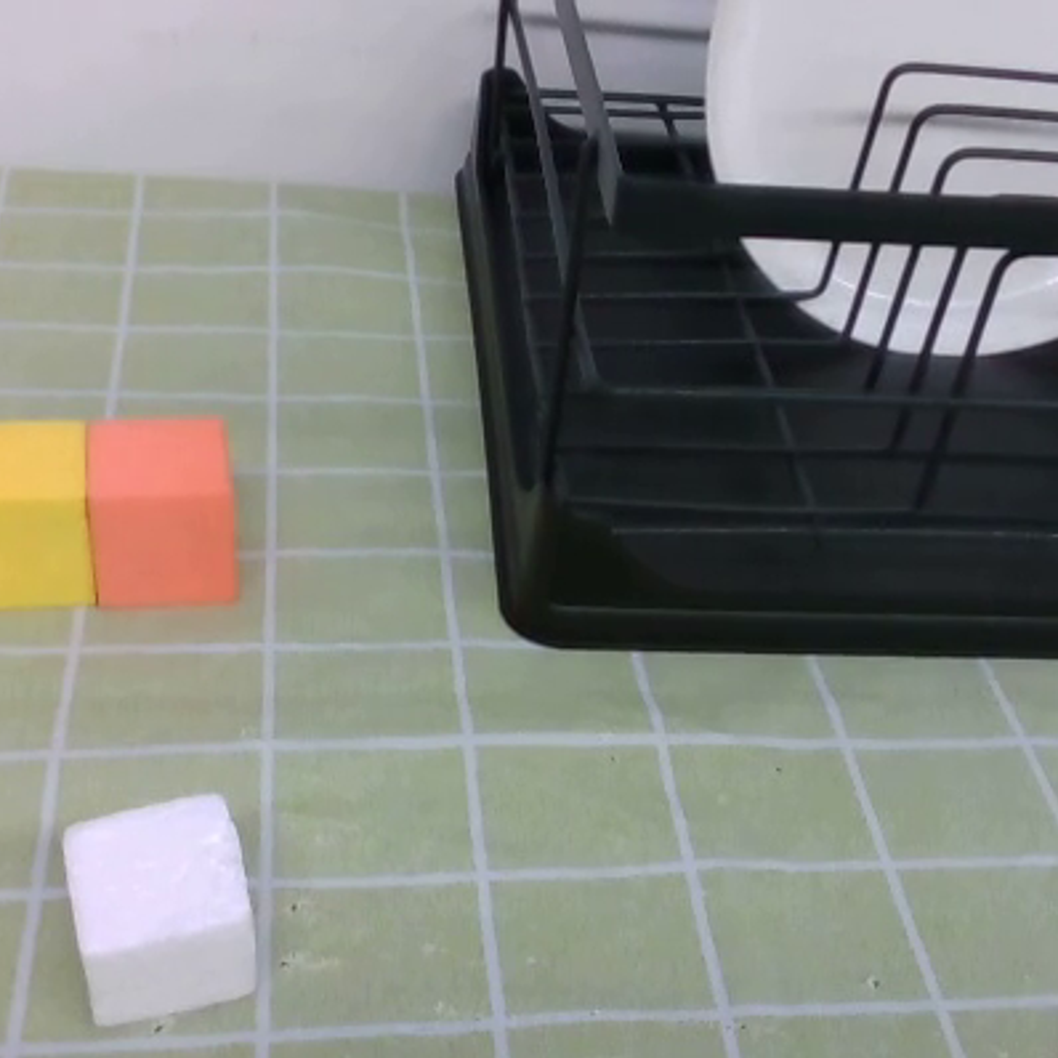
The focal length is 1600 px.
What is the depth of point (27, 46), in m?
0.598
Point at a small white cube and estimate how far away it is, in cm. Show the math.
Position in the image: (163, 907)
Edges: (142, 808), (183, 1012)
Apparent span = sqrt((183 - 142)**2 + (1012 - 808)**2) = 208 px
True span ~ 4.2 cm
Distance = focal length * true span / apparent span = 1600 * 4.2 / 208 = 32.3 cm
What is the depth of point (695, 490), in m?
0.461
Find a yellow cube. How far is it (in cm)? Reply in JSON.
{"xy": [11, 514], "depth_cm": 40.5}
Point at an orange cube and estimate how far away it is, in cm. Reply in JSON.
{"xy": [163, 509], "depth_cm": 41.1}
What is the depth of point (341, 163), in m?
0.643
